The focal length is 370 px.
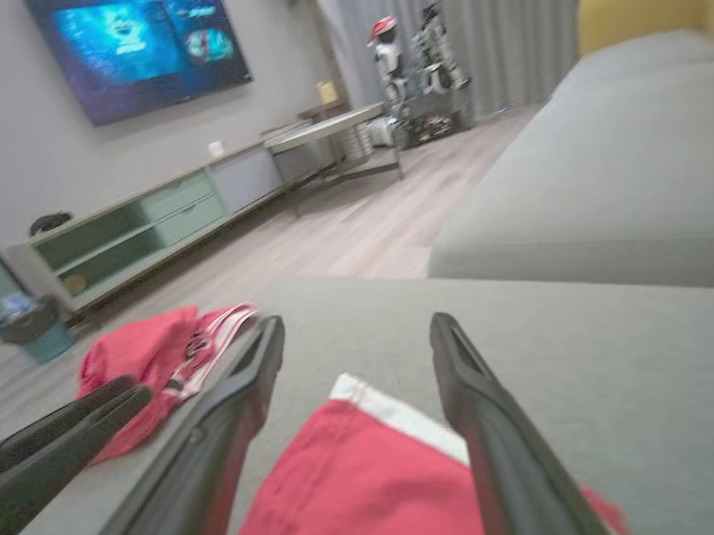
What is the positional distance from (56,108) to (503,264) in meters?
2.460

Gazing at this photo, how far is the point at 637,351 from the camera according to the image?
24.5cm

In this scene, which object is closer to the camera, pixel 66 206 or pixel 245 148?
pixel 66 206

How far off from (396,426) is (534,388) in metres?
0.116

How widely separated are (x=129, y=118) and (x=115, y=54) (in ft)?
1.146

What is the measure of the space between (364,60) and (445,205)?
2837mm

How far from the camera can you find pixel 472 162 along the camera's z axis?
226.2cm

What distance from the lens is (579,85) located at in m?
1.360

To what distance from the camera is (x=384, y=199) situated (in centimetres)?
215.9

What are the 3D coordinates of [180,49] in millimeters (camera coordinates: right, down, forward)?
(-1148, -1416, 2436)

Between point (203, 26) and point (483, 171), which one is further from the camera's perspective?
point (203, 26)

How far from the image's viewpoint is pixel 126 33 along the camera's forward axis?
2.177 m

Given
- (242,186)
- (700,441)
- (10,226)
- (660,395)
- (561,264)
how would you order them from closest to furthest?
(700,441), (660,395), (561,264), (10,226), (242,186)

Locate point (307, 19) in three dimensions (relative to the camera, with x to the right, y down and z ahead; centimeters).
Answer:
(-44.6, -222.4, 342.1)

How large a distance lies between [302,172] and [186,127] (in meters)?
0.844

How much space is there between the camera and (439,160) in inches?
102.13

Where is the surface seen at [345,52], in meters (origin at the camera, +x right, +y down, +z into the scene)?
(-0.119, -2.166, 3.842)

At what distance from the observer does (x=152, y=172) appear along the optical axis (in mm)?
2354

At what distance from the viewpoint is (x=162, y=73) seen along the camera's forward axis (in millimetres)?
2348

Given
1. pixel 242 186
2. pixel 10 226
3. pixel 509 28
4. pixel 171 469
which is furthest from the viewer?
pixel 509 28

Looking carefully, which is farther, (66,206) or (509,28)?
(509,28)

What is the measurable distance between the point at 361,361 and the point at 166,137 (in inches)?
102.98

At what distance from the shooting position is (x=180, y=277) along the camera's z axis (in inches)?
84.50
